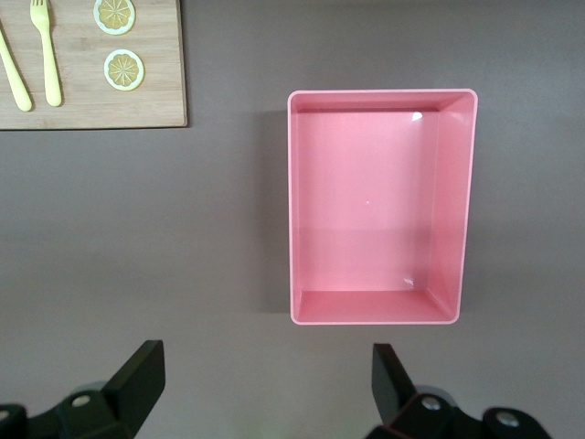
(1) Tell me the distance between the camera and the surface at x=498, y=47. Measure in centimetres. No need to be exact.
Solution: 52 cm
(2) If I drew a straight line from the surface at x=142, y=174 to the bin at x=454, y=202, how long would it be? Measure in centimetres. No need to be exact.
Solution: 48 cm
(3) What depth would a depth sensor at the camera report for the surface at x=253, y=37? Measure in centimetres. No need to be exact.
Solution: 52 cm
